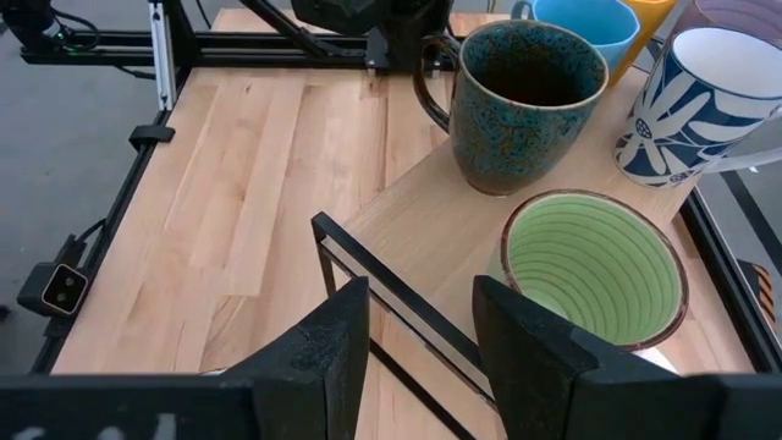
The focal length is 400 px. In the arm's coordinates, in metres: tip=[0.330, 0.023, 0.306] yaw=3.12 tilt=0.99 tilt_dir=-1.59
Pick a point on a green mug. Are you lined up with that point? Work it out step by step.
Green mug: pixel (584, 256)
Spot straight below the gripper: below the image
Offset right in the image ≈ 0.105 m
Offset up in the image ≈ 0.069 m
Image right, in the arm's axes = (cos(yaw), sin(yaw)) = (cos(3.12), sin(3.12)) = (-1.000, 0.022)
Image up, in the arm's axes = (-sin(yaw), cos(yaw)) = (-0.022, -1.000)
Move = offset right × image right + offset up × image up = 0.105 × (-1.000, 0.022) + 0.069 × (-0.022, -1.000) = (-0.107, -0.067) m
New position = tip + move = (0.330, 0.023) + (-0.107, -0.067) = (0.223, -0.044) m
Distance to move = √((-0.107)² + (-0.067)²) = 0.126 m
Lined up (within 0.02 m)? 0.126 ≥ 0.02, so no
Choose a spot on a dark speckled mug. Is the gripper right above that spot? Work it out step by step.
Dark speckled mug: pixel (530, 81)
Spot straight below the gripper: below the image
Offset right in the image ≈ 0.100 m
Offset up in the image ≈ 0.220 m
Image right, in the arm's axes = (cos(yaw), sin(yaw)) = (cos(3.12), sin(3.12)) = (-1.000, 0.022)
Image up, in the arm's axes = (-sin(yaw), cos(yaw)) = (-0.022, -1.000)
Move = offset right × image right + offset up × image up = 0.100 × (-1.000, 0.022) + 0.220 × (-0.022, -1.000) = (-0.105, -0.218) m
New position = tip + move = (0.330, 0.023) + (-0.105, -0.218) = (0.225, -0.195) m
Distance to move = √((-0.105)² + (-0.218)²) = 0.242 m
Lined up (within 0.02 m)? 0.242 ≥ 0.02, so no
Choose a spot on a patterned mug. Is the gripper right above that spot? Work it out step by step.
Patterned mug: pixel (710, 95)
Spot straight below the gripper: below the image
Offset right in the image ≈ 0.208 m
Offset up in the image ≈ 0.177 m
Image right, in the arm's axes = (cos(yaw), sin(yaw)) = (cos(3.12), sin(3.12)) = (-1.000, 0.022)
Image up, in the arm's axes = (-sin(yaw), cos(yaw)) = (-0.022, -1.000)
Move = offset right × image right + offset up × image up = 0.208 × (-1.000, 0.022) + 0.177 × (-0.022, -1.000) = (-0.212, -0.172) m
New position = tip + move = (0.330, 0.023) + (-0.212, -0.172) = (0.118, -0.149) m
Distance to move = √((-0.212)² + (-0.172)²) = 0.273 m
Lined up (within 0.02 m)? 0.273 ≥ 0.02, so no
